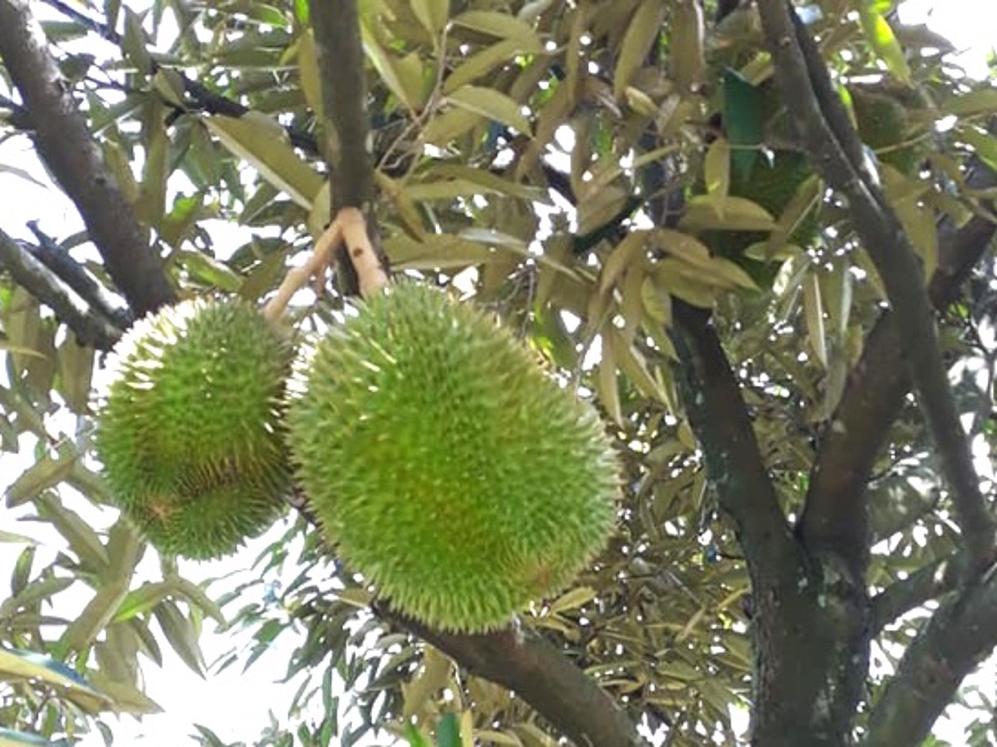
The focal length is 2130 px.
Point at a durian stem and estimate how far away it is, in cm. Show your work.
Location: (327, 254)
Opposite edges: (265, 308), (367, 237)
Size in pixels = sqrt((367 - 265)^2 + (308 - 237)^2) = 124 px
True size ≈ 8.8 cm
Distance from the camera = focal length * true size / size in pixels = 2130 * 8.8 / 124 = 151.2 cm
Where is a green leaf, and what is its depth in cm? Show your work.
Location: (268, 155)
Opposite edges: (215, 115), (318, 194)
Size in pixels = sqrt((318 - 215)^2 + (194 - 115)^2) = 130 px
True size ≈ 9.5 cm
Distance from the camera = focal length * true size / size in pixels = 2130 * 9.5 / 130 = 155.7 cm
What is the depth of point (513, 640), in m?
1.570
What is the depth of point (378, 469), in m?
1.461
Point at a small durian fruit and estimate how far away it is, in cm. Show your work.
Location: (449, 458)
Opposite edges: (336, 327), (558, 589)
Size in pixels = sqrt((558 - 336)^2 + (589 - 327)^2) = 343 px
True size ≈ 23.9 cm
Distance from the camera = focal length * true size / size in pixels = 2130 * 23.9 / 343 = 148.4 cm
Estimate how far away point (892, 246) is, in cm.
169.5
